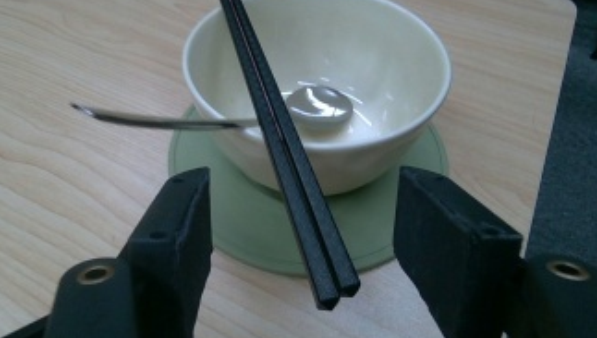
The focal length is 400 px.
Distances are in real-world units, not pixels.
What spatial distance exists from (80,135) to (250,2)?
132 millimetres

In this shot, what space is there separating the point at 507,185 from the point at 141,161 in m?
0.21

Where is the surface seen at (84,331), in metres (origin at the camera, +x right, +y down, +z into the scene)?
(-0.029, 0.022, 0.051)

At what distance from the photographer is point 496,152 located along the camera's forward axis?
25.0 centimetres

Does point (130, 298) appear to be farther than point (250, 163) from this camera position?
No

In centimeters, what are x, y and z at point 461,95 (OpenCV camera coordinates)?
(11.0, -5.0, 28.1)

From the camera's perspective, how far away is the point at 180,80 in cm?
27.7

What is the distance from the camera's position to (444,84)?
0.574 feet

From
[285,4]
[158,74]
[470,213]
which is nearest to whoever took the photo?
[470,213]

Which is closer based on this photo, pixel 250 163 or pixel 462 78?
pixel 250 163

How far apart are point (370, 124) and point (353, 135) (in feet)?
0.05

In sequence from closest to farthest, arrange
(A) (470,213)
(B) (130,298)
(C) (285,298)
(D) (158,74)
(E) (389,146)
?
1. (B) (130,298)
2. (A) (470,213)
3. (E) (389,146)
4. (C) (285,298)
5. (D) (158,74)

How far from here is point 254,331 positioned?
0.17 m

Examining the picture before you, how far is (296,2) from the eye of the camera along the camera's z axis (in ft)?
0.74

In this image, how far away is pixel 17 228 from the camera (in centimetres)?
19.7

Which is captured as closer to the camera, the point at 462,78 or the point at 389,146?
the point at 389,146

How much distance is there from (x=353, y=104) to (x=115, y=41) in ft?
0.64

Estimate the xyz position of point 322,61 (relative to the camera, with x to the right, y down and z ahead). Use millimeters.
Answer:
(14, -65, 244)

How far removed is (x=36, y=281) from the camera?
18.1 cm

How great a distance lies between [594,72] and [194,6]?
58.55 inches

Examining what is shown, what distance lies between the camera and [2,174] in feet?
0.71

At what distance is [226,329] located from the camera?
0.17 m

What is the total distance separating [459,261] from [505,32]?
0.32 m
